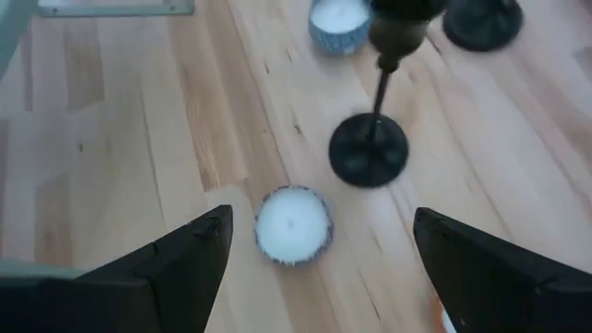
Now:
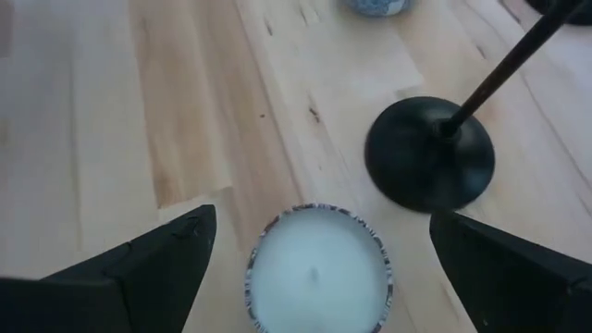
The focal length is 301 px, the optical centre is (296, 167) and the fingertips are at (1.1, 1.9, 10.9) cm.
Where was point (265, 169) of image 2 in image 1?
[267, 165]
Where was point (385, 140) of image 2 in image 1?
[339, 143]
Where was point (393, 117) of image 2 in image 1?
[345, 128]
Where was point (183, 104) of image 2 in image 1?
[214, 125]
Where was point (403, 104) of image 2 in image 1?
[353, 119]
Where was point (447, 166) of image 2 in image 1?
[378, 157]
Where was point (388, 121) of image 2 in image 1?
[342, 131]
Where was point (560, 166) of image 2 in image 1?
[453, 153]
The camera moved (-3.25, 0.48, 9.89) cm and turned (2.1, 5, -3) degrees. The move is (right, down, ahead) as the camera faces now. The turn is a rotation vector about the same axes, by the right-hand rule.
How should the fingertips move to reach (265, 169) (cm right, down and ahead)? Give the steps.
Match in image 1: (267, 165)
Lens distortion: small
Corrected for the turn = (267, 165) rotated by (-2.1, -5, 3) degrees = (240, 174)
Disparity in x = 240 - 265 = -25 px
Pixels from centre = 240 - 296 = -56 px
Depth = (focal length × move right - pixels from centre × move ahead) / disparity = (301 × (-3.25) - (-56) × 9.89) / (-25) = (-978.25 - (-553.84)) / (-25) = -424.41 / (-25) = 17.0 cm
Right of the camera = (x - centre x) × depth / focal length = (265 - 296) × 17.0 / 301 = -1.8 cm
Down from the camera = (y - centre y) × depth / focal length = (169 - 167) × 17.0 / 301 = 0.1 cm
From the fingertips = (right, down, depth) - fingertips = (-1.8, 0.1, 17.0) - (1.1, 1.9, 10.9) = (-2.9, -1.8, 6.1) cm
Would the fingertips close on that exact spot? no
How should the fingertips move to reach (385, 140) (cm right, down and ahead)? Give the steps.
Match in image 1: (339, 143)
Lens distortion: small
Corrected for the turn = (339, 143) rotated by (-2.1, -5, 3) degrees = (313, 156)
Disparity in x = 313 - 385 = -72 px
Pixels from centre = 313 - 296 = 17 px
Depth = (focal length × move right - pixels from centre × move ahead) / disparity = (301 × (-3.25) - 17 × 9.89) / (-72) = (-978.25 - 168.13) / (-72) = -1146.38 / (-72) = 15.9 cm
Right of the camera = (x - centre x) × depth / focal length = (385 - 296) × 15.9 / 301 = 4.7 cm
Down from the camera = (y - centre y) × depth / focal length = (140 - 167) × 15.9 / 301 = -1.4 cm
From the fingertips = (right, down, depth) - fingertips = (4.7, -1.4, 15.9) - (1.1, 1.9, 10.9) = (3.6, -3.3, 5.0) cm
Would the fingertips close on that exact spot? no
